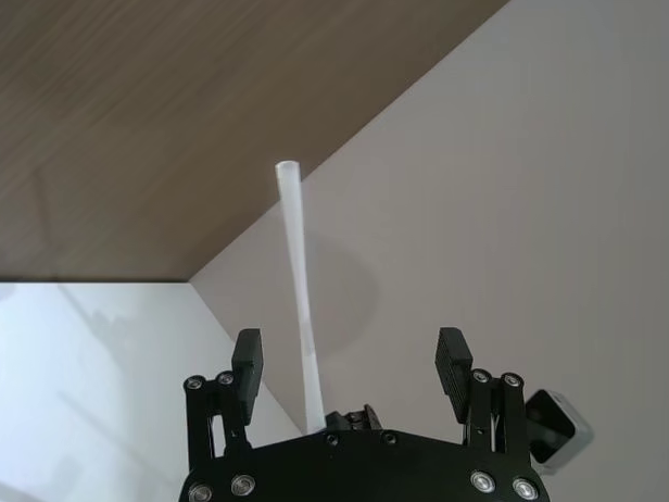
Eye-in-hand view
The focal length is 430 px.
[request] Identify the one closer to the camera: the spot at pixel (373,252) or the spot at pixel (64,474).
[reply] spot at pixel (64,474)
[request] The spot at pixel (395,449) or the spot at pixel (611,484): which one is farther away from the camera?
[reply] spot at pixel (611,484)
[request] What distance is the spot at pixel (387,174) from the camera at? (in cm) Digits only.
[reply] 69.5
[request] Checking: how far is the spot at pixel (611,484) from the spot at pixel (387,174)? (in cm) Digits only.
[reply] 56.6
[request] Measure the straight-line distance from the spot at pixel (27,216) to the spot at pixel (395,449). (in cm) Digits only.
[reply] 39.2
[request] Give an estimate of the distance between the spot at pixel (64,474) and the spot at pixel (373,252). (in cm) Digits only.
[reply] 49.7
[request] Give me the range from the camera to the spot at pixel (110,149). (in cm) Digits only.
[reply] 37.9
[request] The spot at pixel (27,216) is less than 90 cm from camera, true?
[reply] Yes
